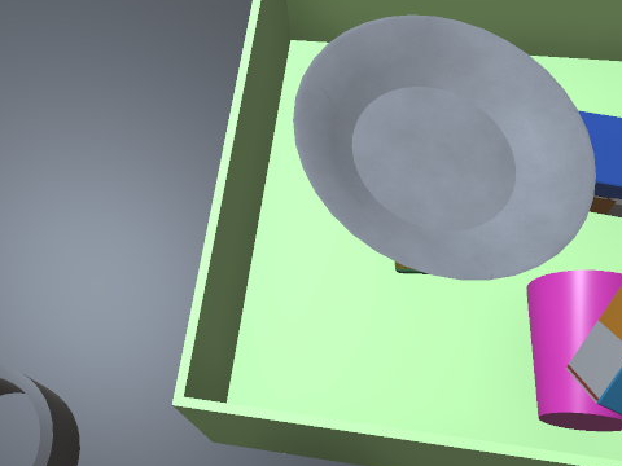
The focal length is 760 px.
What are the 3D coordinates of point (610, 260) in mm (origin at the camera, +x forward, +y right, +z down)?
(494, 186, 18)

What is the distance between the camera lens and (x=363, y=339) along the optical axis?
0.48 meters

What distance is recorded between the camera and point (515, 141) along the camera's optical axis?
449mm

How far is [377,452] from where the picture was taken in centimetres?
39.0

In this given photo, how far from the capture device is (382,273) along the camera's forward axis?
0.50 metres

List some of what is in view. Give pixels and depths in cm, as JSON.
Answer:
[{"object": "plate", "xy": [445, 148], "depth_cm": 43.8}]

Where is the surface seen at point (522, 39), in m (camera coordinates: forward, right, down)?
(0.542, 0.142, -0.130)

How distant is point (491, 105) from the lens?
0.46 metres

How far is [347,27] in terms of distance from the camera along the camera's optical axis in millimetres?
552

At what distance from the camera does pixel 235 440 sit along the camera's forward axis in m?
0.43

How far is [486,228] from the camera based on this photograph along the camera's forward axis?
16.42 inches
